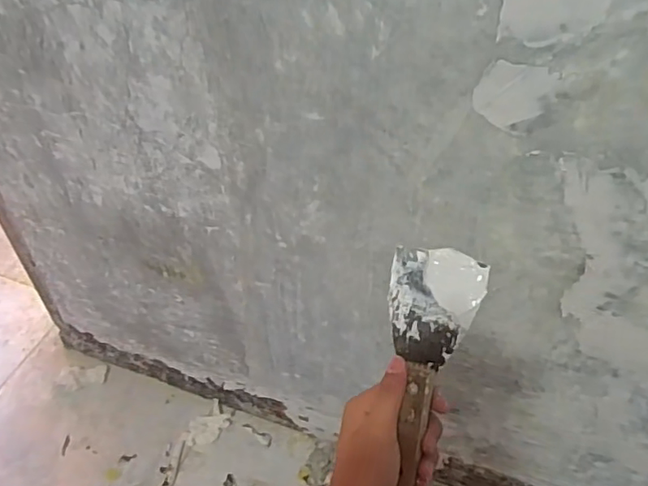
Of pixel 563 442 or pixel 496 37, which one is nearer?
pixel 496 37

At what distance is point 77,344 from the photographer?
3.549ft

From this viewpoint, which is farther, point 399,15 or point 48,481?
point 48,481

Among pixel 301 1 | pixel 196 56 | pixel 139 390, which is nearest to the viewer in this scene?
pixel 301 1

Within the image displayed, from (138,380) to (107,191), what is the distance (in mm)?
462

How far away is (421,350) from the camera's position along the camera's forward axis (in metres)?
0.47

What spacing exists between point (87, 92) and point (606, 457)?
0.76 meters

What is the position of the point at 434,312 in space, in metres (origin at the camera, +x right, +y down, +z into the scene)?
(0.089, 0.057, 0.466)

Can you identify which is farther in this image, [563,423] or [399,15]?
[563,423]

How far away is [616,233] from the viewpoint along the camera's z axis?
19.72 inches

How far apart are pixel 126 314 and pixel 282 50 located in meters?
0.60

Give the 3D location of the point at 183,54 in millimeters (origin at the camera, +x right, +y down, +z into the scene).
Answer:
(-131, -176, 539)

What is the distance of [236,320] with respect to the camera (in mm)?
819

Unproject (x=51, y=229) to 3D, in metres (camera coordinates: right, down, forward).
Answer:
(-0.401, -0.020, 0.832)

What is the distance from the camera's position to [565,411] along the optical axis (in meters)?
0.68

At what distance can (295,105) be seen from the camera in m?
0.53

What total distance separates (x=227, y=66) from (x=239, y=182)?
0.14 meters

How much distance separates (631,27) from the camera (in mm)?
396

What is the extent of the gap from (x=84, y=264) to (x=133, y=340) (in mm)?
189

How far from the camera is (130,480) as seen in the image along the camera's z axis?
3.040 ft

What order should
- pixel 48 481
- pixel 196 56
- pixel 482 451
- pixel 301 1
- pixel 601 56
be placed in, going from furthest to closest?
pixel 48 481
pixel 482 451
pixel 196 56
pixel 301 1
pixel 601 56

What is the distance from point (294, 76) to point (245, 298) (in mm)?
351

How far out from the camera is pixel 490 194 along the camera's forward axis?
1.716ft
